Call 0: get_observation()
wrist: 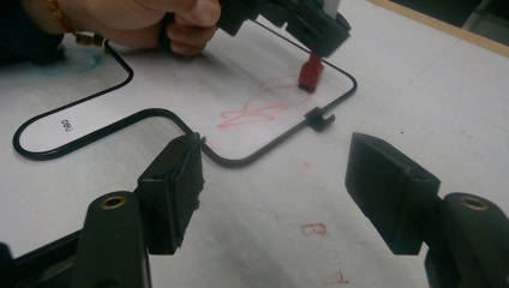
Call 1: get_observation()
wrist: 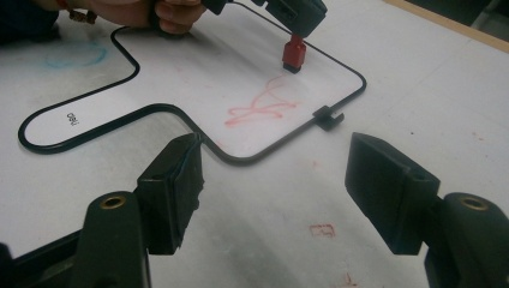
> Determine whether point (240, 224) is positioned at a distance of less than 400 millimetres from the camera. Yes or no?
yes
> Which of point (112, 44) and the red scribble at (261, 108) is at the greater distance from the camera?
That's point (112, 44).
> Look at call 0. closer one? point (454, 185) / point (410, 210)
Point (410, 210), I think.
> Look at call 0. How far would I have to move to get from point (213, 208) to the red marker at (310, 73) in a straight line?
Around 131 millimetres, point to point.
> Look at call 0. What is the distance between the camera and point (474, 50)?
Close to 317 millimetres.
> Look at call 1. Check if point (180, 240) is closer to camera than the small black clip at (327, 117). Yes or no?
yes
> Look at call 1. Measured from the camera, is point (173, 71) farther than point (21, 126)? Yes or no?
yes
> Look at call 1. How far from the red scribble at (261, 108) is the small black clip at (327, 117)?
roughly 51 millimetres
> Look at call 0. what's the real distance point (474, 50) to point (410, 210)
Looks like 358 millimetres.
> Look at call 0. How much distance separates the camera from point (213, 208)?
About 153 millimetres.
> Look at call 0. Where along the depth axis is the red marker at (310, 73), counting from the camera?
About 212 millimetres from the camera.
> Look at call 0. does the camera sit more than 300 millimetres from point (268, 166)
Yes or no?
no
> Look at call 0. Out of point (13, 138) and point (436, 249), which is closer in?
Point (436, 249) sits closer.
